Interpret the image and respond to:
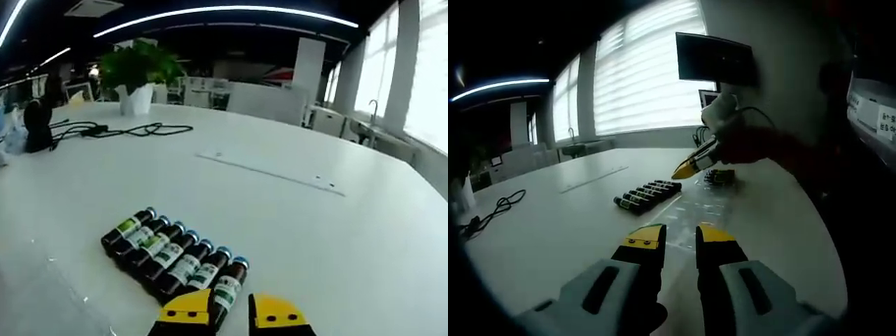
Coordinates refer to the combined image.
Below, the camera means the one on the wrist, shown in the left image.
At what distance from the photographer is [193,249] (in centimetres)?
16.5

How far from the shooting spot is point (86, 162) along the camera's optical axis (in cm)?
34.8

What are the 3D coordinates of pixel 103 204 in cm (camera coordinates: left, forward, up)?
(15.7, 23.6, -4.3)

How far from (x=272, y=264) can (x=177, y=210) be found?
128 mm

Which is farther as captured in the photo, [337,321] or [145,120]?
[145,120]

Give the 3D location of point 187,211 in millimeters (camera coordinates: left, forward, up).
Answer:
(44, 242, -51)

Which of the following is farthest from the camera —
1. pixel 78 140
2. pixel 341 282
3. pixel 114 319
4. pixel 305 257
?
pixel 78 140

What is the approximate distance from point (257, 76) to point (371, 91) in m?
3.300

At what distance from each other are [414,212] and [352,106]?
4.125m

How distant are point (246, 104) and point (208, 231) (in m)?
1.192

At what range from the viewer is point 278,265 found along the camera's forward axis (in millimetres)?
175

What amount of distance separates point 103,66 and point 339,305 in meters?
0.907

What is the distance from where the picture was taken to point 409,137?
49.85 inches

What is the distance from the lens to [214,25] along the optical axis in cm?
443.6

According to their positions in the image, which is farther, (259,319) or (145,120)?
(145,120)

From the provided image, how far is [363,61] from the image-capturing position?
9.918ft

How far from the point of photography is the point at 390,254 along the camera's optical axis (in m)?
0.184

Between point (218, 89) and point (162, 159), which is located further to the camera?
point (218, 89)

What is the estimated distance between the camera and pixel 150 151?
16.25 inches

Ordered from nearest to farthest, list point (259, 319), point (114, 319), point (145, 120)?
point (259, 319) → point (114, 319) → point (145, 120)

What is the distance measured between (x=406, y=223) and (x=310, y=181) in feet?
0.657

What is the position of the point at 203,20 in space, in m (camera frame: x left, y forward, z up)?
(0.565, 4.229, 3.720)

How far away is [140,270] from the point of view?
0.466 feet
